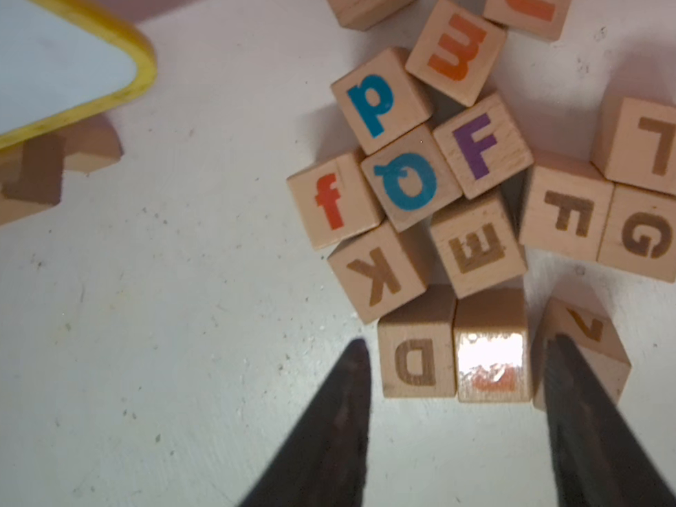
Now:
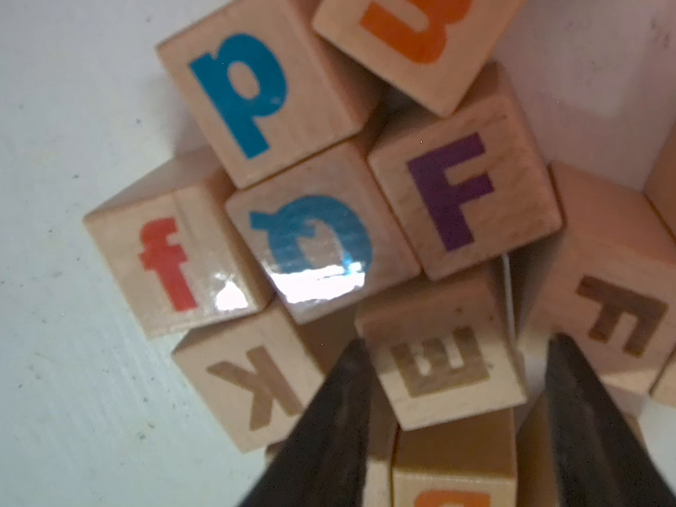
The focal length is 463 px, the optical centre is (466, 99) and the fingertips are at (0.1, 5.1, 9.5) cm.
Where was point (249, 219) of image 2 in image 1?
[373, 170]
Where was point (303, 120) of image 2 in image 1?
[401, 115]
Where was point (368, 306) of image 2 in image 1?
[436, 218]
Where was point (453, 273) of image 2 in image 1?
[480, 194]
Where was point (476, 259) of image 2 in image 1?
[491, 183]
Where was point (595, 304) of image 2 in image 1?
[556, 207]
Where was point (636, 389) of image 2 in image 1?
[587, 257]
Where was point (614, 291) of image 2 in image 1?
[564, 198]
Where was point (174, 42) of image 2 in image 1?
[339, 82]
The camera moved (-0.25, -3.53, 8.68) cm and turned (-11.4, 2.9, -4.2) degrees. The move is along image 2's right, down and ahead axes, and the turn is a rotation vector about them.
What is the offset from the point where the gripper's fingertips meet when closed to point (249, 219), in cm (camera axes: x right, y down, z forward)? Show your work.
Same point in image 1: (373, 170)
Lens distortion: small
With the camera's turn undone = (373, 170) rotated by (11.4, -2.9, 4.2) degrees = (348, 70)
Shift in y = 70 - 219 = -149 px
Pixels from centre = 70 - 99 = -29 px
Depth = (focal length · move down - pixels from centre · move ahead) / shift = (463 · (-3.53) - (-29) · 8.68) / (-149) = (-1634.39 - (-251.72)) / (-149) = -1382.67 / (-149) = 9.3 cm
Right of the camera ≈ -4.3 cm
Down from the camera ≈ 2.2 cm
Offset = (right, down, depth) - fingertips = (-4.3, 2.2, 9.3) - (0.1, 5.1, 9.5) = (-4.4, -2.9, -0.2) cm
Between the fingers? no
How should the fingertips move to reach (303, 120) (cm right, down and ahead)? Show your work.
Same point in image 1: (401, 115)
Lens distortion: small
With the camera's turn undone = (401, 115) rotated by (11.4, -2.9, 4.2) degrees = (378, 16)
Shift in y = 16 - 120 = -104 px
Pixels from centre = 16 - 99 = -83 px
Depth = (focal length · move down - pixels from centre · move ahead) / shift = (463 · (-3.53) - (-83) · 8.68) / (-104) = (-1634.39 - (-720.44)) / (-104) = -913.95 / (-104) = 8.8 cm
Right of the camera = (x - centre x) · depth / focal length = (303 - 466) · 8.8 / 463 = -3.1 cm
Down from the camera = (y - centre y) · depth / focal length = (120 - 99) · 8.8 / 463 = 0.4 cm
Offset = (right, down, depth) - fingertips = (-3.1, 0.4, 8.8) - (0.1, 5.1, 9.5) = (-3.2, -4.7, -0.7) cm
Between the fingers? no
